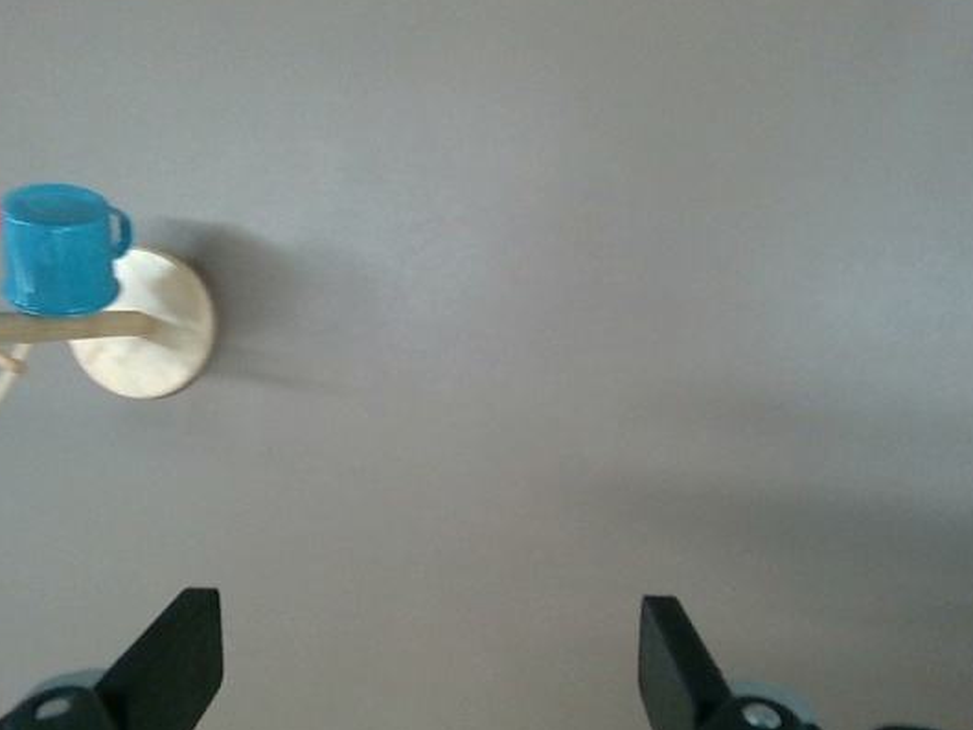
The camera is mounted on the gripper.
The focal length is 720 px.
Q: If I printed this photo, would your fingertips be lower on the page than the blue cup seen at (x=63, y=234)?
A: Yes.
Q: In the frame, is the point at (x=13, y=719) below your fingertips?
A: Yes.
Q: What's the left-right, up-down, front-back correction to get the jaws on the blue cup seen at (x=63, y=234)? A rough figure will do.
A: Estimate: 25 centimeters left, 12 centimeters up and 30 centimeters forward.
